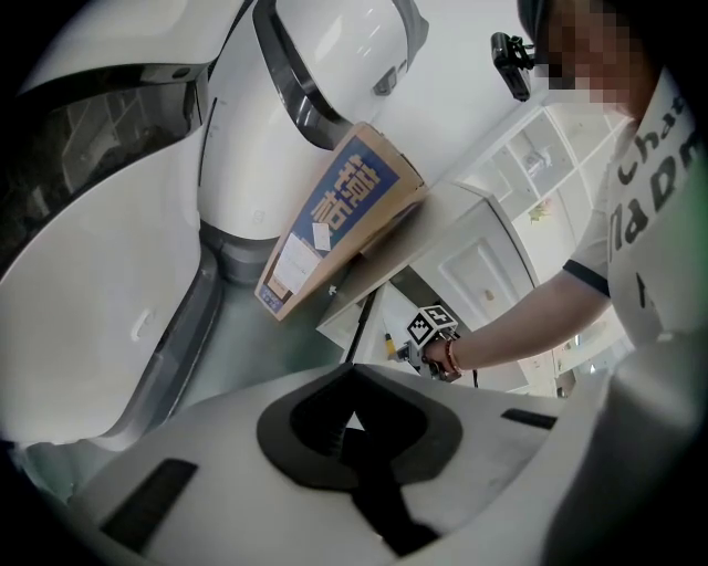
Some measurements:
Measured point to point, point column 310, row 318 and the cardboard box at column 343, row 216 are 0.545 meters apart.
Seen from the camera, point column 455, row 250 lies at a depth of 0.336 meters.
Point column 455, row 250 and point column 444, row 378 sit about 0.284 meters from each other.
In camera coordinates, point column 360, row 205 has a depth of 0.289 meters.
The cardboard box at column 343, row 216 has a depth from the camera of 0.314 meters.
